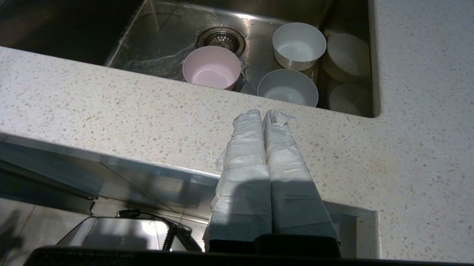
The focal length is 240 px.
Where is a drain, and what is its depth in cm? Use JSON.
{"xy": [224, 37], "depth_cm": 62.4}
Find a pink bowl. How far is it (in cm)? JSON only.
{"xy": [211, 65], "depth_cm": 58.9}
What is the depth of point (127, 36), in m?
0.62
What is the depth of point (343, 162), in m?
0.22
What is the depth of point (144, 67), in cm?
58.4
